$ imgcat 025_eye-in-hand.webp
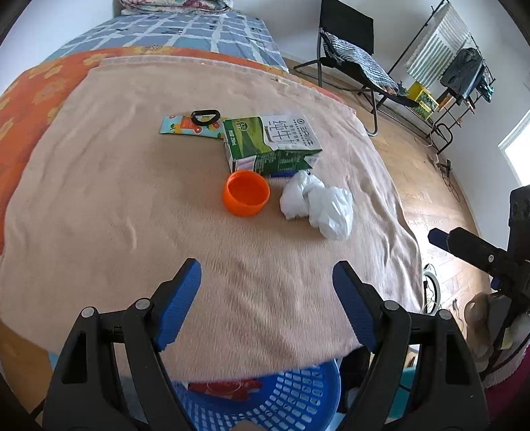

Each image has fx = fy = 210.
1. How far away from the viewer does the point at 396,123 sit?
around 165.6 centimetres
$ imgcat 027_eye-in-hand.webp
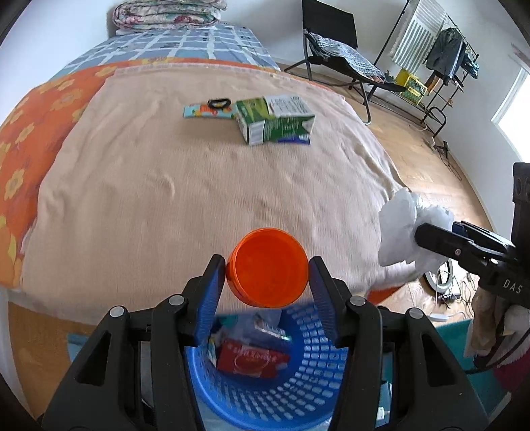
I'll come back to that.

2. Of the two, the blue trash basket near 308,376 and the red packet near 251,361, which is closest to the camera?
the blue trash basket
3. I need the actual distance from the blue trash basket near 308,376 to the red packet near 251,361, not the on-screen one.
around 13.2 centimetres
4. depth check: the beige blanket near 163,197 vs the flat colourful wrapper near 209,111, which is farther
the flat colourful wrapper
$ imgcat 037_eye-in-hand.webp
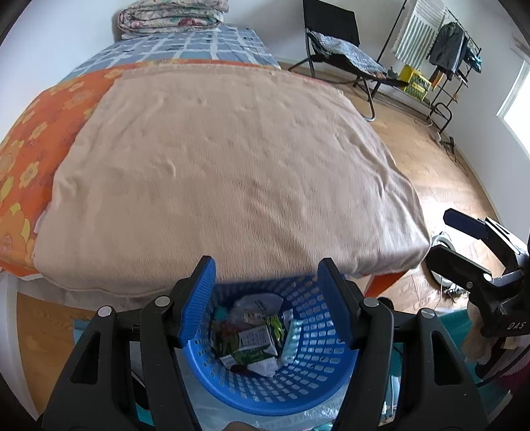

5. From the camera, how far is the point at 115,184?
around 21.3 centimetres
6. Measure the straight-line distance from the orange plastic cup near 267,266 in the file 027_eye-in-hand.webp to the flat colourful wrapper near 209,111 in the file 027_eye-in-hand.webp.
around 28.0 centimetres
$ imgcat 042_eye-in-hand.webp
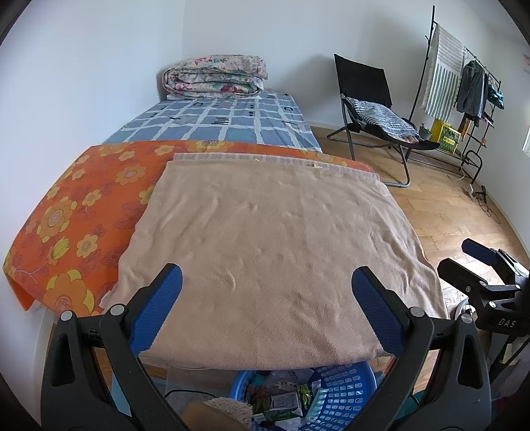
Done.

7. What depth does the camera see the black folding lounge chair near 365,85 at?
around 133.8 centimetres
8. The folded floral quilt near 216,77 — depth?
around 116.9 centimetres
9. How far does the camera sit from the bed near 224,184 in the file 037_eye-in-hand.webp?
around 25.4 centimetres
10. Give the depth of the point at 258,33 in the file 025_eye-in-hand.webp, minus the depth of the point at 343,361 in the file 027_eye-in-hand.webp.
48.0 centimetres
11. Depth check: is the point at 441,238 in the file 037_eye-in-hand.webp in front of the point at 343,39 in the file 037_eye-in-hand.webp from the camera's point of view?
yes
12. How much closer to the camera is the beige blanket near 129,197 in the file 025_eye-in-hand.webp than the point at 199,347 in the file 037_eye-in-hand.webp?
6.2 centimetres
